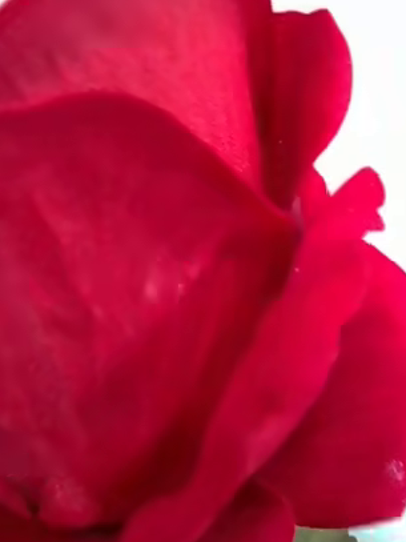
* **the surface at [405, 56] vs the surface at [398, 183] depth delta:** 7 centimetres
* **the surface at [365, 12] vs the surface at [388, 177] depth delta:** 8 centimetres
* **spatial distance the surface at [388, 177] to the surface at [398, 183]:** 1 centimetre
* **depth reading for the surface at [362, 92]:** 50 centimetres
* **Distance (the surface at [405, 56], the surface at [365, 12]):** 6 centimetres
